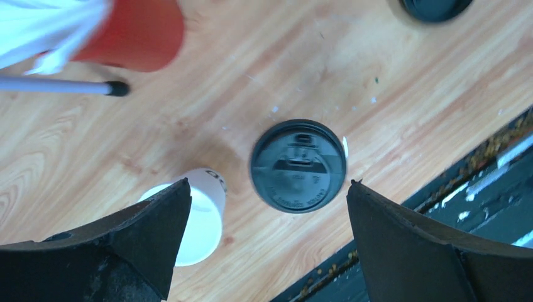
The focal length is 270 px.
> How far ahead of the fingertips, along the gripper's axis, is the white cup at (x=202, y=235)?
2.5 centimeters
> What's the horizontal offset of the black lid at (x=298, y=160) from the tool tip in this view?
2.5 centimeters right
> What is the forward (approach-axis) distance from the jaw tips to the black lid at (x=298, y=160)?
6.5 centimeters
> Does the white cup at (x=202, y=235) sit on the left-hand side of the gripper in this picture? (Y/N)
Y
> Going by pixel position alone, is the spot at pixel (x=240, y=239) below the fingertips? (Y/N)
Y
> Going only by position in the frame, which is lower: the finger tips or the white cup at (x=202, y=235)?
the white cup at (x=202, y=235)
